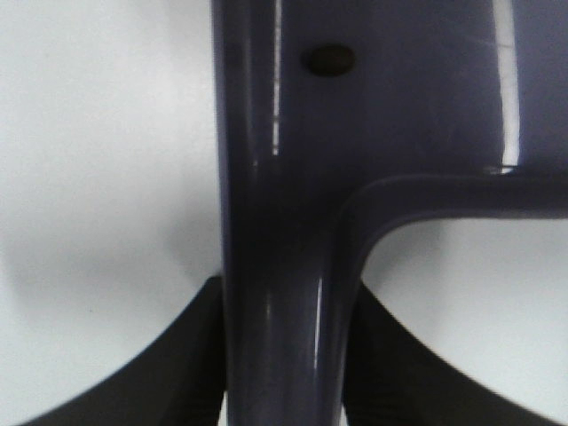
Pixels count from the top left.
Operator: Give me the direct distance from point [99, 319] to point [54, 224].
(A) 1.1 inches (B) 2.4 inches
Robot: A
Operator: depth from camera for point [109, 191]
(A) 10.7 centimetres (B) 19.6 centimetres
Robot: A
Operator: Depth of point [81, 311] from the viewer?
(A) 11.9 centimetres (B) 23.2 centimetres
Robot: A
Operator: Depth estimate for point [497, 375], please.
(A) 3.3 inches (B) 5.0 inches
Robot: B
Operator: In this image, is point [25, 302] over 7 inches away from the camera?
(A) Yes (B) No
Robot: B
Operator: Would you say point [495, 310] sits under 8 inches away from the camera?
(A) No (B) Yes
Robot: B
